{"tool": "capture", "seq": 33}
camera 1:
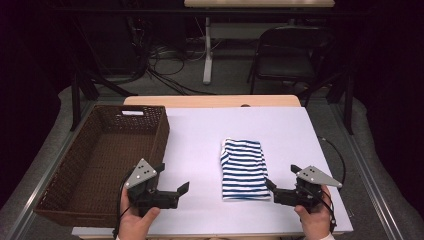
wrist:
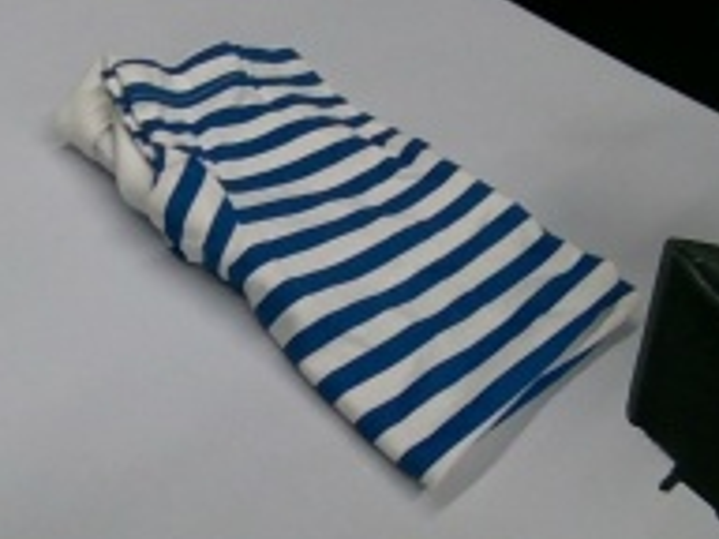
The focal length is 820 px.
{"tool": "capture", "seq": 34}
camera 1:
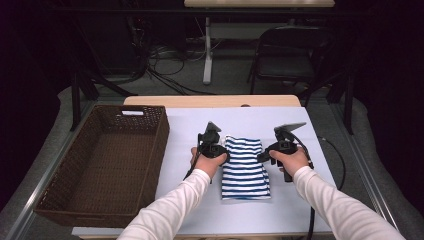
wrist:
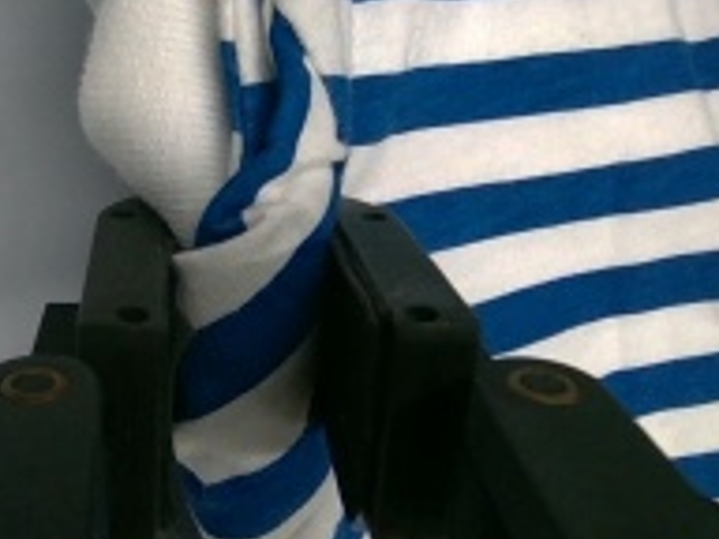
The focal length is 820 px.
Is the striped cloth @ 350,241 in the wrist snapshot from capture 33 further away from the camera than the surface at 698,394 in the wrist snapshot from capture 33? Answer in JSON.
{"result": true}
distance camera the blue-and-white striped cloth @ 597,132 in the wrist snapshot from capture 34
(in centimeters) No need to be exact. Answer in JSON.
{"result_cm": 13}
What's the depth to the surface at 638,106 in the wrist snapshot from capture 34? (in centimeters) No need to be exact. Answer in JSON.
{"result_cm": 14}
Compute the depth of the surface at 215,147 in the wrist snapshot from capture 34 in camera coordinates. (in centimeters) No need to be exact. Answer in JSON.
{"result_cm": 8}
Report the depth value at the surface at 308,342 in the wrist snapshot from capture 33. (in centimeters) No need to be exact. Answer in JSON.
{"result_cm": 29}
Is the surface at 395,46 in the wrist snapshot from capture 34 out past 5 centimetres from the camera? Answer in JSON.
{"result": true}
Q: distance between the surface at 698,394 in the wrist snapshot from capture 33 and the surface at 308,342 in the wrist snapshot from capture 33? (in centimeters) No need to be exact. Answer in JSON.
{"result_cm": 21}
